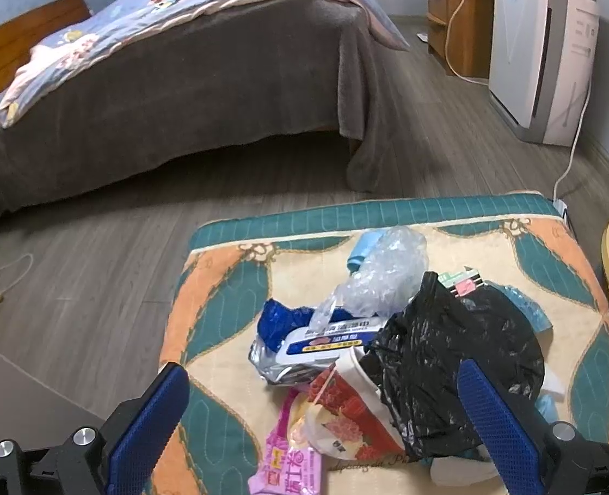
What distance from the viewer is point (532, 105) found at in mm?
820

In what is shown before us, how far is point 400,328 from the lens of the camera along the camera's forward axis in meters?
0.217

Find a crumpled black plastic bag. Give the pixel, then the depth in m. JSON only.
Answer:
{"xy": [450, 362], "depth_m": 0.200}

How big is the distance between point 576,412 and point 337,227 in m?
0.340

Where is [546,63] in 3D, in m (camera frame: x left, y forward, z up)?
(-0.710, 0.701, 0.575)

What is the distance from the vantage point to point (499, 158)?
2.837ft

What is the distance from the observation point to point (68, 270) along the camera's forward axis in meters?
0.826

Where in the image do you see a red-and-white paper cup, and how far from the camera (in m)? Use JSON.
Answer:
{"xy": [352, 417], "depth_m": 0.224}

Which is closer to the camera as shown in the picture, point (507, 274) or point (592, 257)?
point (507, 274)

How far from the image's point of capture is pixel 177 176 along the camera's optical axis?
1.027 metres

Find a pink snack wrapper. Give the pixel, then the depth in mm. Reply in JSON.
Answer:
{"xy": [289, 471], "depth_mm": 222}

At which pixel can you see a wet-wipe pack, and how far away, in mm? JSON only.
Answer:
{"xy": [325, 343], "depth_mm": 269}

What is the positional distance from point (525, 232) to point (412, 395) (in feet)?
0.960

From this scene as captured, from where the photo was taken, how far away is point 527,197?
394 millimetres

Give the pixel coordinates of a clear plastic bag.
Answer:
[379, 270]

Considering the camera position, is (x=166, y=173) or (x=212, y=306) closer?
(x=212, y=306)

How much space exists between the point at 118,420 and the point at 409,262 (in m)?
0.268

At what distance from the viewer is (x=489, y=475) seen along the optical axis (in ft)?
0.600

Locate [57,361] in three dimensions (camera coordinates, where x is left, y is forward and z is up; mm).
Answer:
(608, 617, -260)

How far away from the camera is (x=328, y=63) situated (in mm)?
646

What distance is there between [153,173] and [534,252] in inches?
44.22

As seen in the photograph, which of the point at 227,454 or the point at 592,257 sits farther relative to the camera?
the point at 592,257
